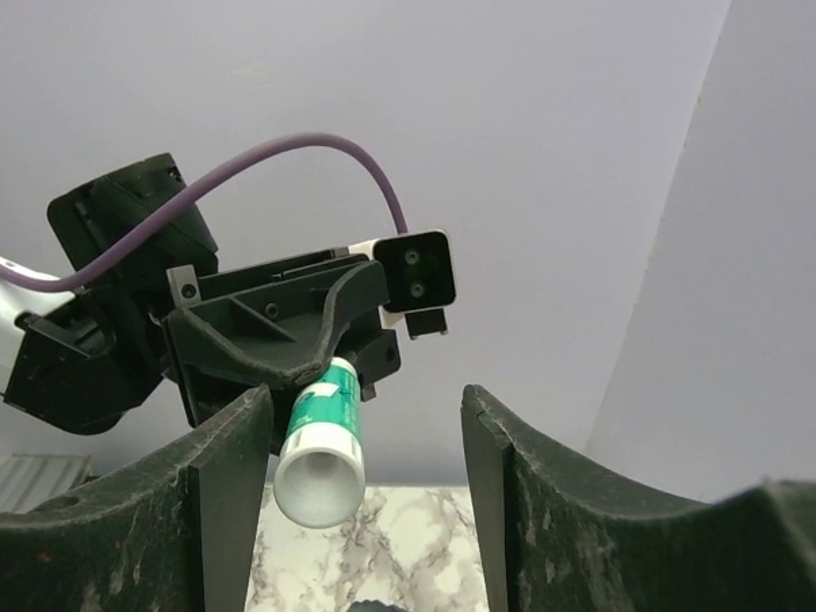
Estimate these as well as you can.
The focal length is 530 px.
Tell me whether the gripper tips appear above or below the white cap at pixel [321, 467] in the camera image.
Above.
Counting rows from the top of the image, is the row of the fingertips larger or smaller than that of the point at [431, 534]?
Smaller.
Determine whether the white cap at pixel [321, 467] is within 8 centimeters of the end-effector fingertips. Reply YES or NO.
YES.
